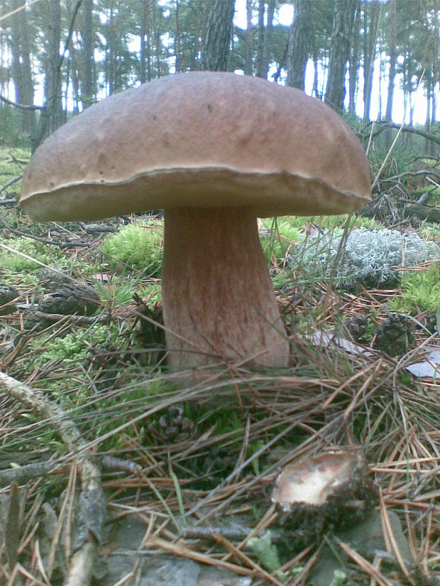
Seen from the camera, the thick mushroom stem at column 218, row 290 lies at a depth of 27.7 cm.
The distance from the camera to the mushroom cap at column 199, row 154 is 21.3 cm.
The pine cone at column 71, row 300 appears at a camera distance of 38.4 cm.
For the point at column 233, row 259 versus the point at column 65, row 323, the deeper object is the point at column 65, row 323.
